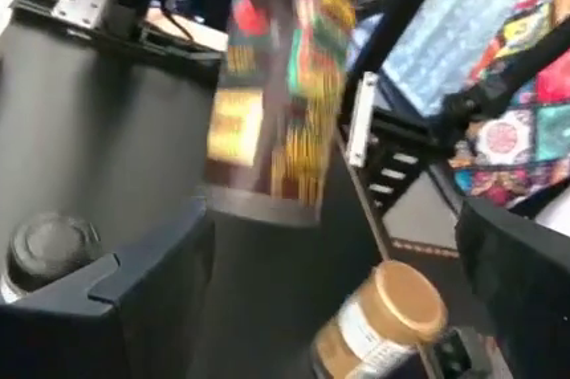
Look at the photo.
- If the photo were cut along a vertical line running between the held jar at pixel (279, 74) and the tan-topped jar at pixel (378, 320), which piece would hold the held jar at pixel (279, 74), the left or right one?
- left
- Coming at the dark-topped jar at pixel (53, 249) from the side nearest the gripper: is that from the left or right in the image?
- right
- Sweeping your eyes across this photo in one direction, from which side, right or left, should you start so that the tan-topped jar at pixel (378, 320) is seen before the dark-topped jar at pixel (53, 249)?
- right
- For which would a laser rangefinder at the camera measure a longer light flight time: the tan-topped jar at pixel (378, 320) or the held jar at pixel (279, 74)?
- the tan-topped jar
